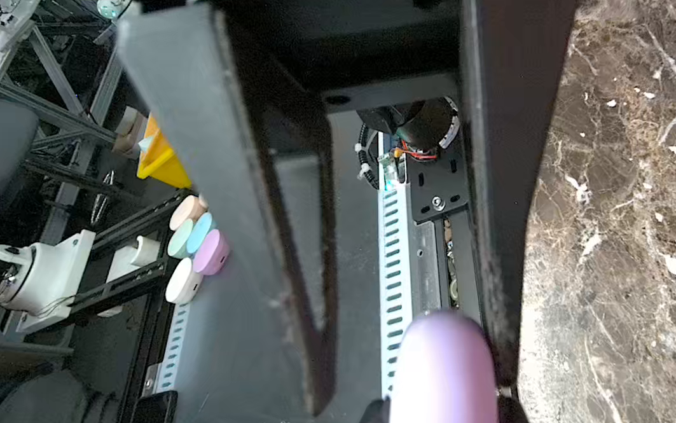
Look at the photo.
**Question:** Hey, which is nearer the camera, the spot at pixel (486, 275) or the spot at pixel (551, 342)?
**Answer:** The spot at pixel (486, 275)

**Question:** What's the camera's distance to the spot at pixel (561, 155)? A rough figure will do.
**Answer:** 14 inches

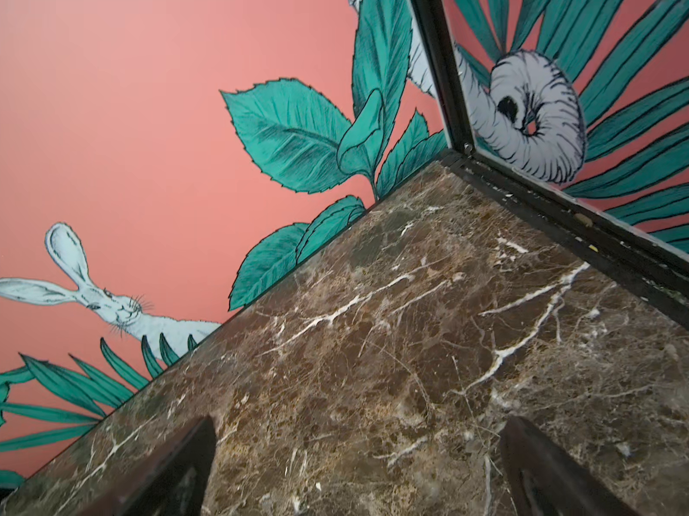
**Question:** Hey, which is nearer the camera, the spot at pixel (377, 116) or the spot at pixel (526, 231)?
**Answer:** The spot at pixel (526, 231)

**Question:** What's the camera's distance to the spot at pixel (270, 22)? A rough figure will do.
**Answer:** 15 inches

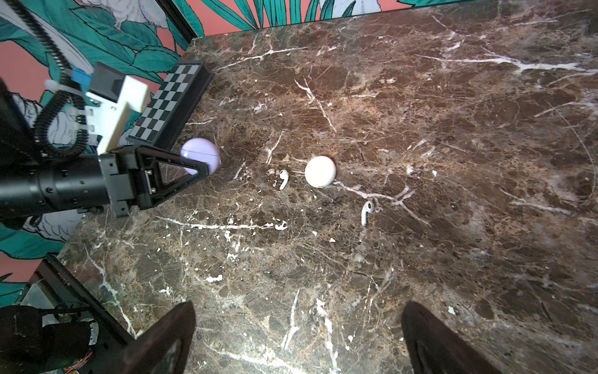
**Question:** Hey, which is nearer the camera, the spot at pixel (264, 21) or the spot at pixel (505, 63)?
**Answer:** The spot at pixel (505, 63)

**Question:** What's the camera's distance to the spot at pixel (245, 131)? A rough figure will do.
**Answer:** 18 inches

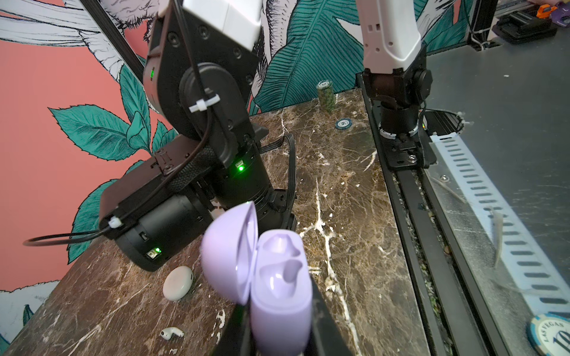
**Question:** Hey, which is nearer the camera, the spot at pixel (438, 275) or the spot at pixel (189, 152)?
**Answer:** The spot at pixel (189, 152)

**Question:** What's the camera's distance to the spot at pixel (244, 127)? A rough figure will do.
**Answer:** 6 inches

